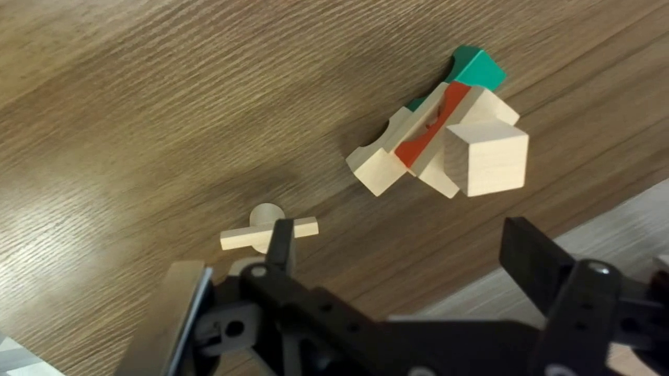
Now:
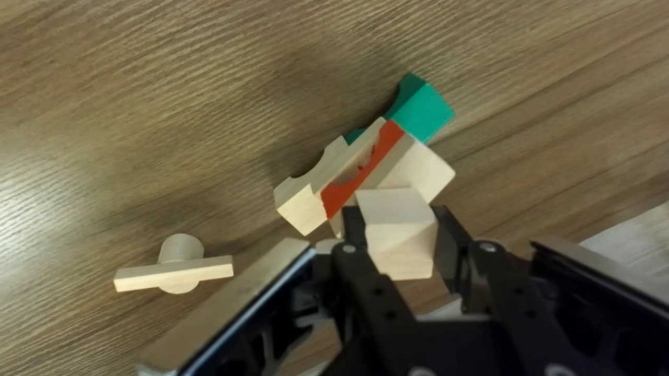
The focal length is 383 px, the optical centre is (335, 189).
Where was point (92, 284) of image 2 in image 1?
[191, 252]
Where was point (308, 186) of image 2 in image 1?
[380, 149]
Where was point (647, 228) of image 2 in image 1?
out of view
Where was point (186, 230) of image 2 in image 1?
[270, 200]
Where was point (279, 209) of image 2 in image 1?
[355, 172]
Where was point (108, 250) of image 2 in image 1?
[206, 220]
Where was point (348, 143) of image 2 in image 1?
[412, 110]
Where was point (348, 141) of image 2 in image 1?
[411, 109]
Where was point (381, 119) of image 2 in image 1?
[443, 83]
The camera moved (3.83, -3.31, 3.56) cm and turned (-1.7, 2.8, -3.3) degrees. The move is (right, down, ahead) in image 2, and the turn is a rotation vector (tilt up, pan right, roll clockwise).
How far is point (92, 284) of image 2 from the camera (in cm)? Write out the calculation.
Match in image 1: (191, 252)
Lens distortion: small
Without the rotation = (191, 252) rotated by (1.7, -2.8, 3.3) degrees = (167, 232)
Disparity in x = 167 - 92 = 75 px
Pixels from centre = 167 - 335 = -168 px
Depth = (focal length · move right - pixels from centre · move ahead) / disparity = (383 · 3.83 - (-168) · 3.56) / 75 = (1466.89 - (-598.08)) / 75 = 2064.97 / 75 = 27.5 cm
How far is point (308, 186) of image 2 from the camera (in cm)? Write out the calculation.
Match in image 1: (380, 149)
Lens distortion: small
Without the rotation = (380, 149) rotated by (1.7, -2.8, 3.3) degrees = (364, 140)
Disparity in x = 364 - 308 = 56 px
Pixels from centre = 364 - 335 = 29 px
Depth = (focal length · move right - pixels from centre · move ahead) / disparity = (383 · 3.83 - 29 · 3.56) / 56 = (1466.89 - 103.24) / 56 = 1363.65 / 56 = 24.4 cm
